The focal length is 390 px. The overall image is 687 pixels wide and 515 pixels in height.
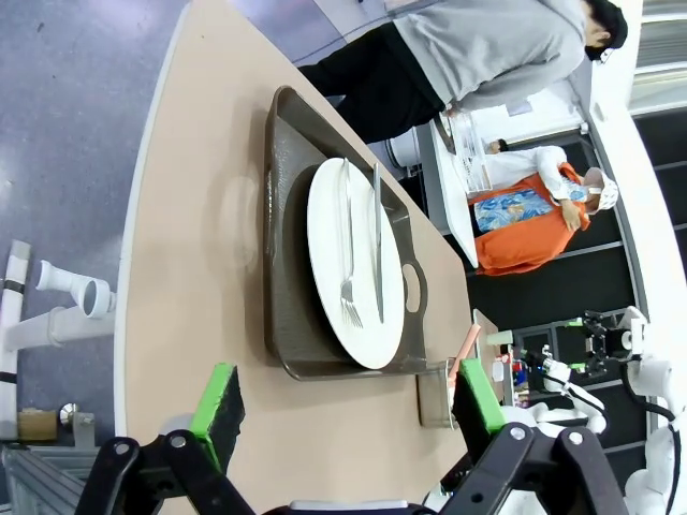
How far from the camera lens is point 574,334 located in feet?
14.165

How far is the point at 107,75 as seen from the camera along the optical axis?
42.83 inches

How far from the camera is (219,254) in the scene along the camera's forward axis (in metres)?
0.288

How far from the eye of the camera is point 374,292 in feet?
1.644

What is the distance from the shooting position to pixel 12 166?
2.549ft

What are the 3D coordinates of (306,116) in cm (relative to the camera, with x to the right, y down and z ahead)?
(-4.0, -16.2, 40.7)

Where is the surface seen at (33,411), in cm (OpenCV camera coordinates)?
(-80.3, 38.5, 72.8)

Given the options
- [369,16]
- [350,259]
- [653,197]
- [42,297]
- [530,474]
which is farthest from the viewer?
[653,197]

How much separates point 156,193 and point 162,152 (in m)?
0.033

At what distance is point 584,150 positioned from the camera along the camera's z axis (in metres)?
4.234

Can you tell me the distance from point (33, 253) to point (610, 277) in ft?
17.723

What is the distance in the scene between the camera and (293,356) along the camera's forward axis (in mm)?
338

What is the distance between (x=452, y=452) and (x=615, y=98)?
15.158 ft

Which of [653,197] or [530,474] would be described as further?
[653,197]

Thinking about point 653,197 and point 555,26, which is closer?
point 555,26

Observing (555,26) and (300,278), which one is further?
(555,26)

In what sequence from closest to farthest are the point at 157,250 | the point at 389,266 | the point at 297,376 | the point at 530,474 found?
the point at 530,474 → the point at 157,250 → the point at 297,376 → the point at 389,266

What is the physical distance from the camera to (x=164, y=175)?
250 mm

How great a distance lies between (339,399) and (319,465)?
7.8 cm

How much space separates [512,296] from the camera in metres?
4.819

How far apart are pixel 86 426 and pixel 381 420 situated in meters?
0.826

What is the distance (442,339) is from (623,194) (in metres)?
4.456

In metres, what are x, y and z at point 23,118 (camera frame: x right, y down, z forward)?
(-0.937, -0.425, 0.803)
